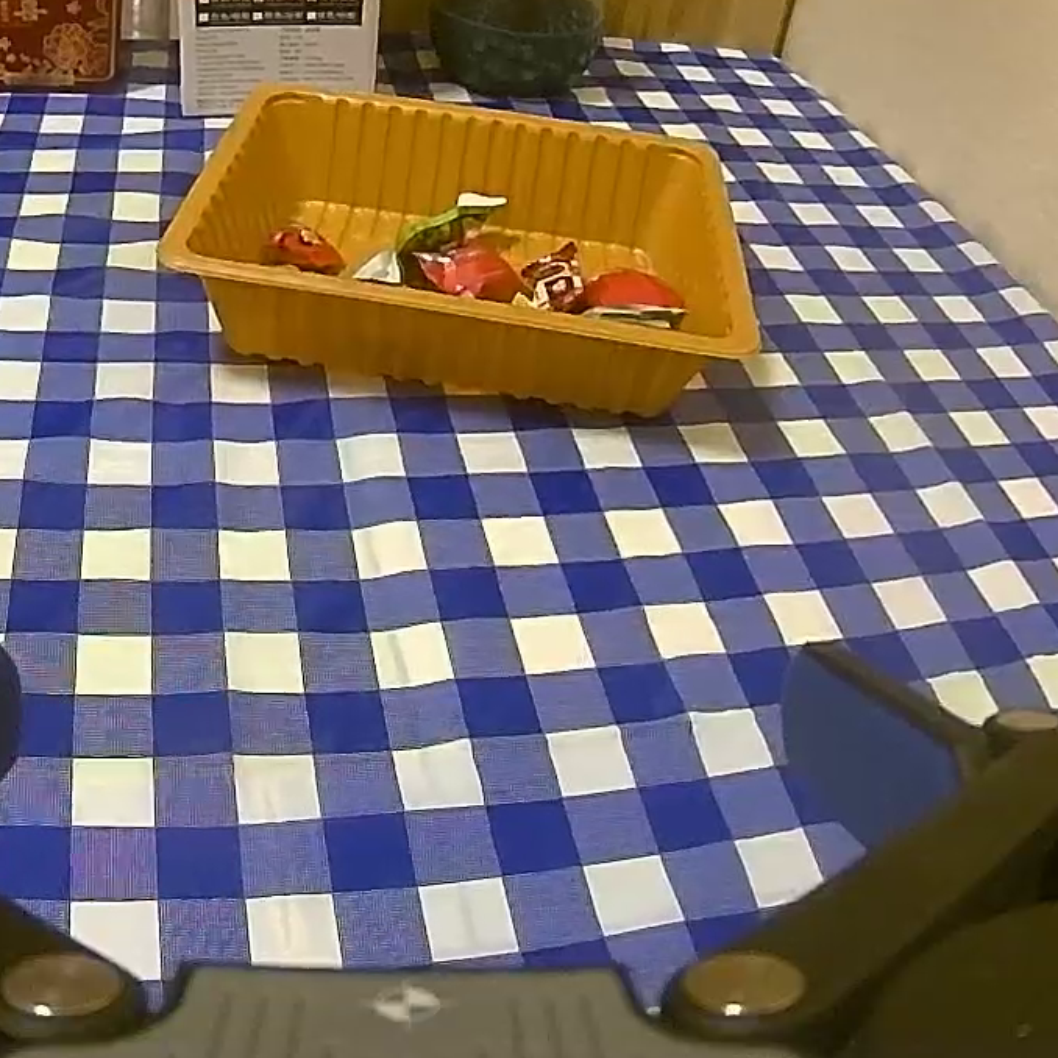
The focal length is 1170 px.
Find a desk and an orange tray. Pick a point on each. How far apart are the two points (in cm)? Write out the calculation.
Desk: pixel (280, 567), depth ≈ 45.9 cm
Orange tray: pixel (280, 301), depth ≈ 53.0 cm
Gap across the image ≈ 11.0 cm
Depth gap = 53.0 − 45.9 = 7.1 cm
Distance = √(gap across the image² + depth gap²) = √(11.0² + 7.1²) = 13.1 cm
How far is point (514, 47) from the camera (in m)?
0.808
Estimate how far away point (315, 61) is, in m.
0.766
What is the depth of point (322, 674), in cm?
41.6
